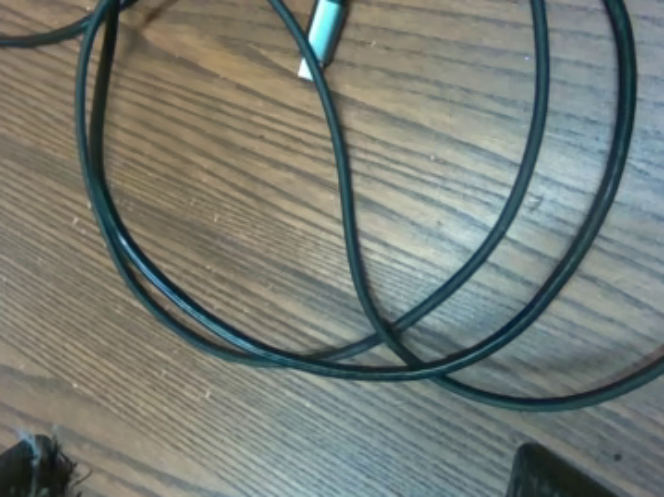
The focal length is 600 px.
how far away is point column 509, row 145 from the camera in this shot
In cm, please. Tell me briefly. The depth of point column 509, row 145 is 19.9cm.
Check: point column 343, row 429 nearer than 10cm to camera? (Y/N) N
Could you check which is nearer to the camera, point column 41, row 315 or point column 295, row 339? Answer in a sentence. Of point column 41, row 315 and point column 295, row 339, the one in front from the camera's view is point column 295, row 339.
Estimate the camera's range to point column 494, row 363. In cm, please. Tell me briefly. The camera is separated from point column 494, row 363 by 19.9cm.
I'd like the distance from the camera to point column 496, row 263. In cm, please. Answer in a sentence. Looking through the camera, point column 496, row 263 is about 19.9cm away.
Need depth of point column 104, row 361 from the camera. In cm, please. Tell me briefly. Measured from the camera, point column 104, row 361 is 25.4cm away.
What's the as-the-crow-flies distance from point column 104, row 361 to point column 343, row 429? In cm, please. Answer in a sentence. From point column 104, row 361 to point column 343, row 429 it is 11.0cm.
